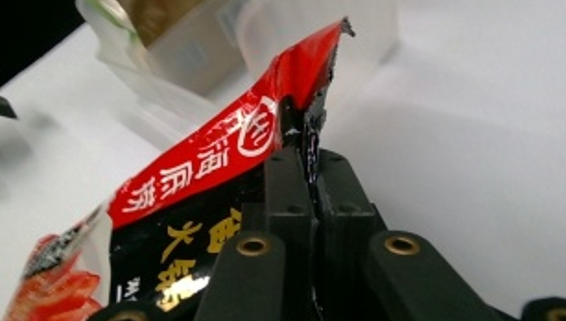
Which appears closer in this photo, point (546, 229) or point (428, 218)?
point (546, 229)

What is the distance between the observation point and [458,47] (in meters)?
0.247

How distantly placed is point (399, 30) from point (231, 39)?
0.121 metres

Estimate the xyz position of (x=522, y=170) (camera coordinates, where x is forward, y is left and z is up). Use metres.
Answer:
(0.180, -0.106, -0.004)

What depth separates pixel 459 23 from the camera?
0.262 meters

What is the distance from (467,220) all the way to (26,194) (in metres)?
0.344

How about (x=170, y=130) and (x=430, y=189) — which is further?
(x=170, y=130)

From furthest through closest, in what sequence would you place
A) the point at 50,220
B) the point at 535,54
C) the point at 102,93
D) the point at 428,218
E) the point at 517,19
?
the point at 102,93 → the point at 50,220 → the point at 517,19 → the point at 535,54 → the point at 428,218

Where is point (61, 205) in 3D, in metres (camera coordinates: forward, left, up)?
(0.308, 0.173, -0.035)

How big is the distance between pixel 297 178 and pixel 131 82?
282 millimetres

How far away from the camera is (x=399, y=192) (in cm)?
19.8

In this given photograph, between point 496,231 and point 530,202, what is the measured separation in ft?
0.064

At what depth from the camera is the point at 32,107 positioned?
462 millimetres

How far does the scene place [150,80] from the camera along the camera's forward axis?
0.905 feet

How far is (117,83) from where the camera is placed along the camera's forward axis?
41.5 centimetres

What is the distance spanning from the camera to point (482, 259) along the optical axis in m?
0.163

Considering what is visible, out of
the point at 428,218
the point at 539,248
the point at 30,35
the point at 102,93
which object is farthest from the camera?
the point at 30,35

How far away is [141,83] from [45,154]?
14.4cm

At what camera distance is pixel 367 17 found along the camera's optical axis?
8.88 inches

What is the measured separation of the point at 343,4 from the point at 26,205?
11.78 inches

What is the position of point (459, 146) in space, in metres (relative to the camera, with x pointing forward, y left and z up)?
(0.201, -0.087, 0.007)

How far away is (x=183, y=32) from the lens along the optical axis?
0.271 metres

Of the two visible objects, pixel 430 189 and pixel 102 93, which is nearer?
pixel 430 189
